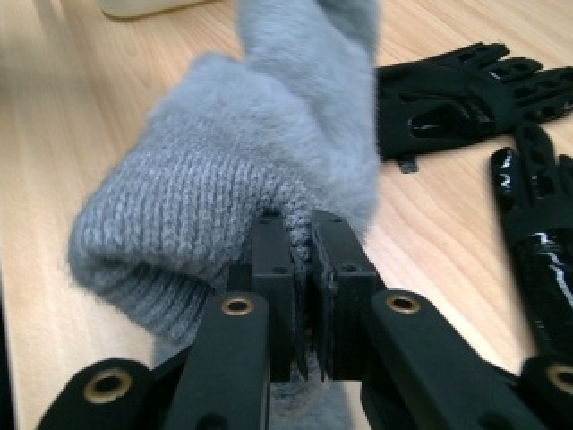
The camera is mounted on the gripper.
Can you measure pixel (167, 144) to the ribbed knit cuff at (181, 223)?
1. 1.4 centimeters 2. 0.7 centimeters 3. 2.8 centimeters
3

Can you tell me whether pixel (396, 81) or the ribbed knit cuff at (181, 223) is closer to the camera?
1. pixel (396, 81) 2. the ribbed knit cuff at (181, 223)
2

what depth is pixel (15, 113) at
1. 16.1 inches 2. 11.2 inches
2

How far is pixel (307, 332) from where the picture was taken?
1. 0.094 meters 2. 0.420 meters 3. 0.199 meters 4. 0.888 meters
1

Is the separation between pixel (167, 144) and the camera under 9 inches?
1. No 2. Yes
2

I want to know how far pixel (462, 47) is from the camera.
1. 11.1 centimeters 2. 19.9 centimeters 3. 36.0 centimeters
3

